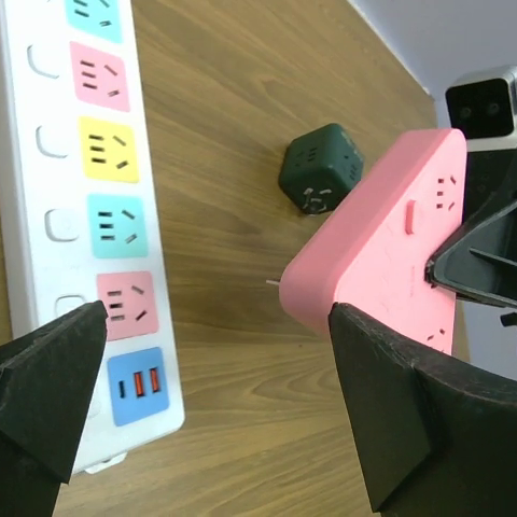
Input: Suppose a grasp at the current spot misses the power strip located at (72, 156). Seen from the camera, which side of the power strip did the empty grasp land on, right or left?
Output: Right.
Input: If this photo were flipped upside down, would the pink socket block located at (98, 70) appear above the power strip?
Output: No.
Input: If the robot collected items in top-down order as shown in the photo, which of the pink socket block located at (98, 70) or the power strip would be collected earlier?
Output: The pink socket block.
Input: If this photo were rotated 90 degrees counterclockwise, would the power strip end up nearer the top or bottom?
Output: Bottom.
